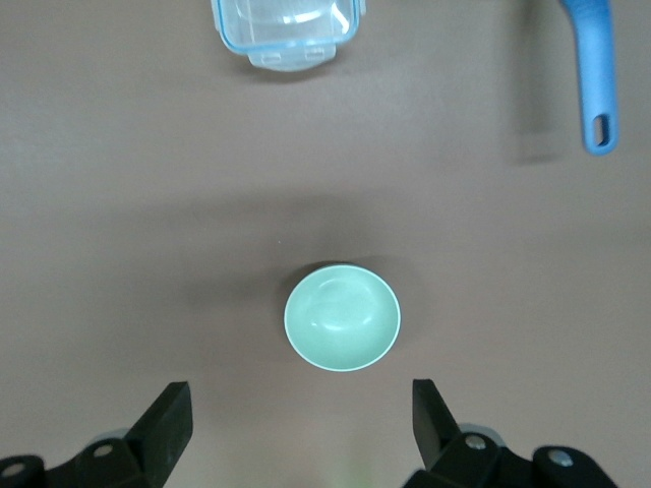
Q: Please work out how wide the green bowl is. (Unit: millimeters)
A: 137 mm
Q: Give the depth of the green bowl relative to the camera. (Unit: millimeters)
A: 502 mm
